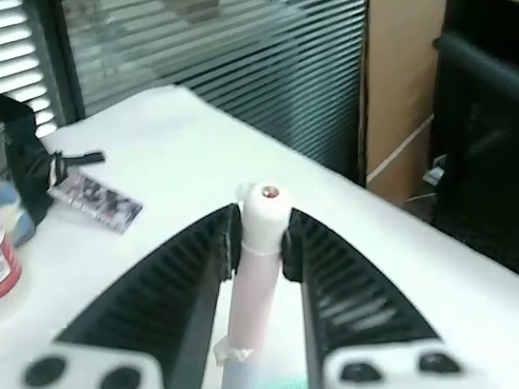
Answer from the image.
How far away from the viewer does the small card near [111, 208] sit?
about 0.57 meters
